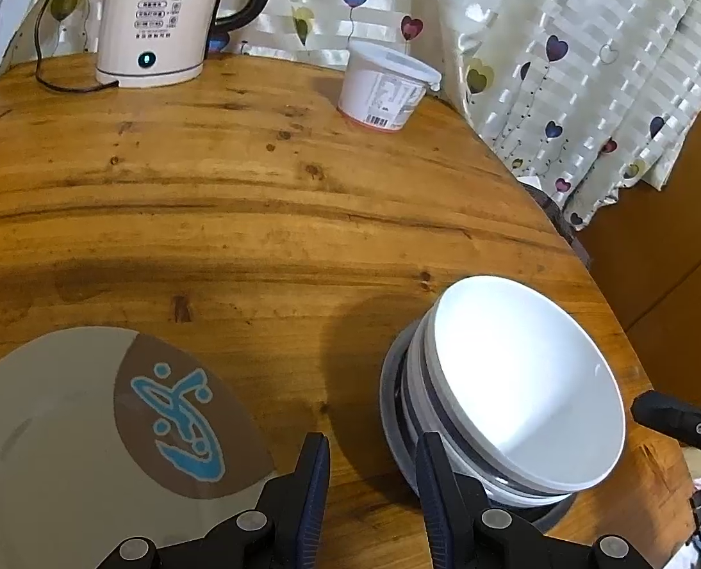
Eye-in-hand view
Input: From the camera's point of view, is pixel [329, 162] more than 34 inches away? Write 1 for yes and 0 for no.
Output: 0
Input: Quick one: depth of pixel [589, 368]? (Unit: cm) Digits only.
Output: 17.5
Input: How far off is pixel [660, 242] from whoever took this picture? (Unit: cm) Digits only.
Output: 79.0
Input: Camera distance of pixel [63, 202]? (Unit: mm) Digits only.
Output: 226
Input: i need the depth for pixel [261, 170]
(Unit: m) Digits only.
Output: 0.317
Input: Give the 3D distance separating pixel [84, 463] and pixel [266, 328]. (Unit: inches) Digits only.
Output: 4.8
